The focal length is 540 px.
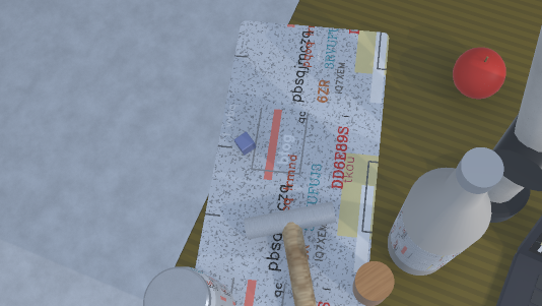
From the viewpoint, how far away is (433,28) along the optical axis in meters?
0.75

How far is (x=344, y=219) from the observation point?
2.209ft

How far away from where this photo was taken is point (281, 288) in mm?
653

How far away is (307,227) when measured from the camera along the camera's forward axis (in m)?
0.66

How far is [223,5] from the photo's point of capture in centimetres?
154.5

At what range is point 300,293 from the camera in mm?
624

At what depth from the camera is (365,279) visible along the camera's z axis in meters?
0.57
